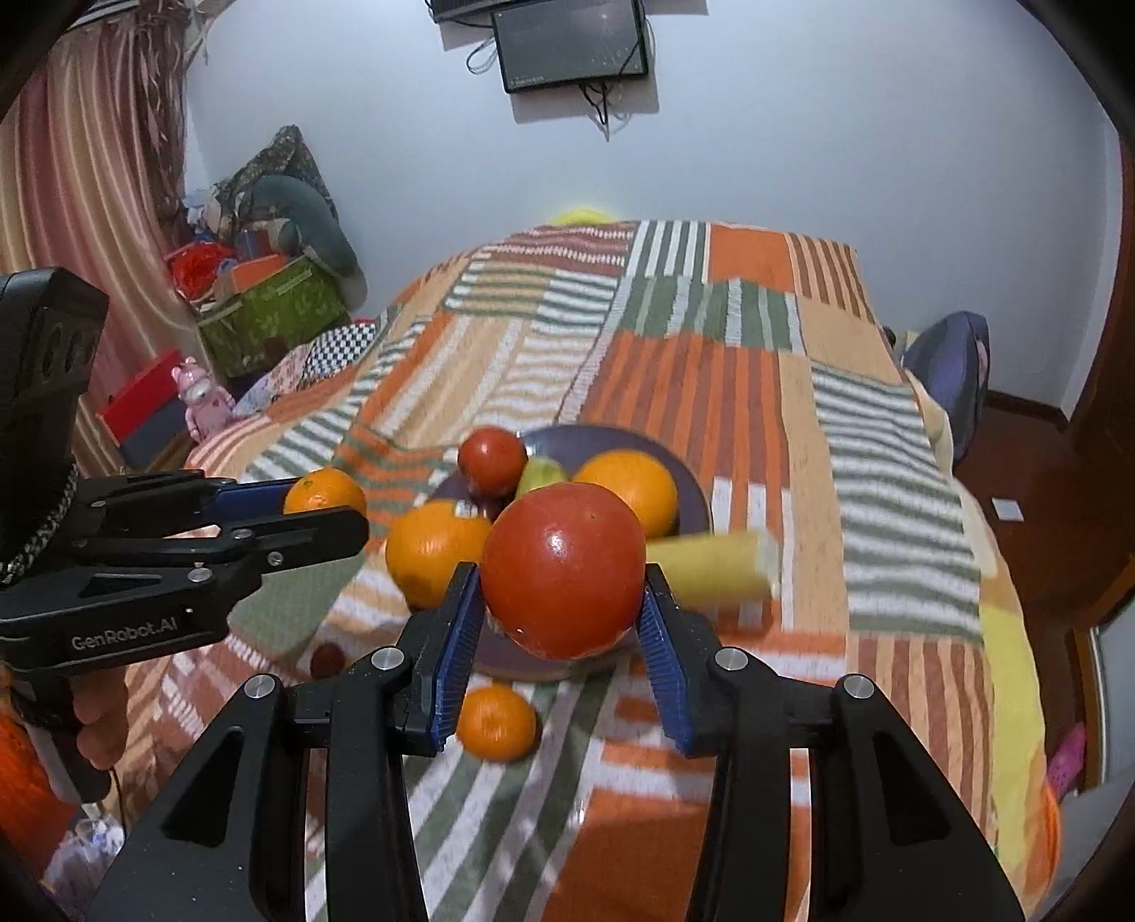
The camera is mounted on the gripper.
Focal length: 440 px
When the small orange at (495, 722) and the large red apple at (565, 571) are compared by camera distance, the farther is the small orange.
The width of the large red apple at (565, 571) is 43 millimeters.
